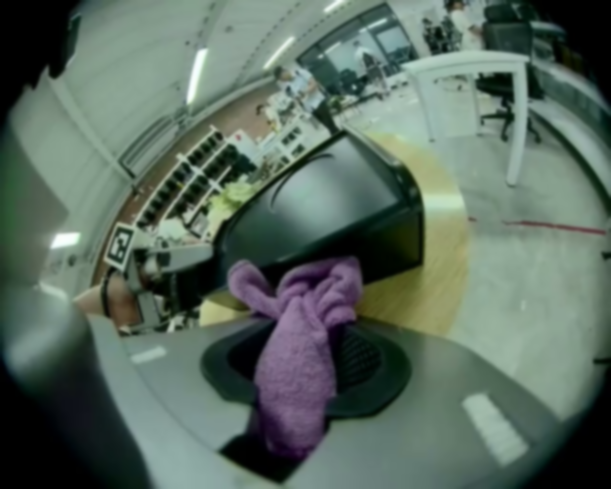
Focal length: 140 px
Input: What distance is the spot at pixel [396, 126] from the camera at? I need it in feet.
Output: 5.0
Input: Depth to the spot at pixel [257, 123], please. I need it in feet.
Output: 11.6
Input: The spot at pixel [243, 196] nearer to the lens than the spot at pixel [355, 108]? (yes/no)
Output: Yes.
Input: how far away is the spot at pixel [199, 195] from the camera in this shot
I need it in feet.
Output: 8.0
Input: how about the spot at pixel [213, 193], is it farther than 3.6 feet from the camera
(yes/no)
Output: Yes.
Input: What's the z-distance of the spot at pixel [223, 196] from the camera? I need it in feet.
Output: 1.3
